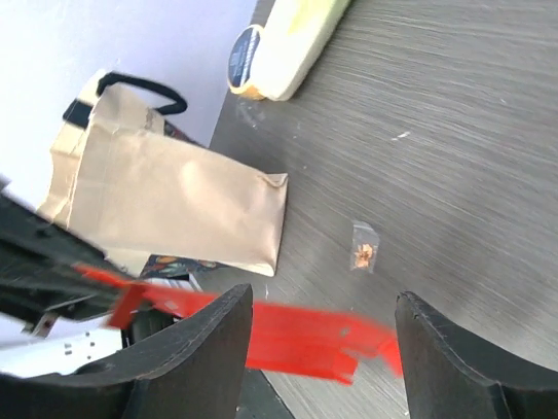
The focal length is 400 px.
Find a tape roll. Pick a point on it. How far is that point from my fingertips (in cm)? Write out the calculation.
Where the fingertips would meet: at (322, 295), depth: about 14.9 cm
Tape roll: at (240, 59), depth: about 62.9 cm
Ahead = object depth - fingertip depth = 62.9 - 14.9 = 48.0 cm
Right of the fingertips: about -13.8 cm
Down from the fingertips: about -31.2 cm
Total distance = sqrt(ahead^2 + right^2 + down^2) = sqrt(48.0^2 + (-13.8)^2 + (-31.2)^2) = 58.9 cm
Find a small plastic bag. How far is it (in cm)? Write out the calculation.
Location: (364, 237)
Edge pixels: (364, 269), (366, 222)
Size in pixels = sqrt((366 - 364)^2 + (269 - 222)^2) = 47 px
Physical size: about 5.4 cm
Distance = focal length * physical size / size in pixels = 400 * 5.4 / 47 = 46.0 cm
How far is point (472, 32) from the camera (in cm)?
39.2
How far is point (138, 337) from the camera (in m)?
0.561
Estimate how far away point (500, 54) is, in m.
0.370
